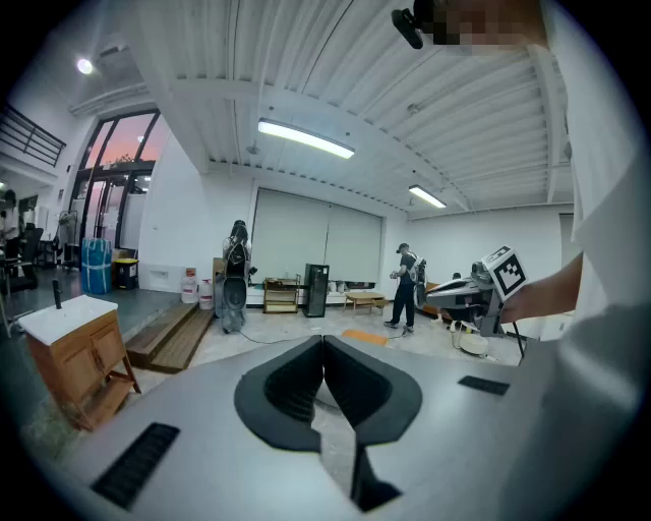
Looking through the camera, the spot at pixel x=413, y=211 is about 441 centimetres away.
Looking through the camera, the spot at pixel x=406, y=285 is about 259 centimetres away.
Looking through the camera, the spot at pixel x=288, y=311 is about 299 centimetres away.
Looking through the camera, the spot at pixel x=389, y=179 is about 281 centimetres away.
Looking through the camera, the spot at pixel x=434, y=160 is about 187 centimetres away.
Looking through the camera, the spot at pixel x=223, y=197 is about 261 centimetres away.
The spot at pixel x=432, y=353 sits 176 centimetres from the camera.
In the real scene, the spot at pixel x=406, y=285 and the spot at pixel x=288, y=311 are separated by 234 centimetres, point to point.
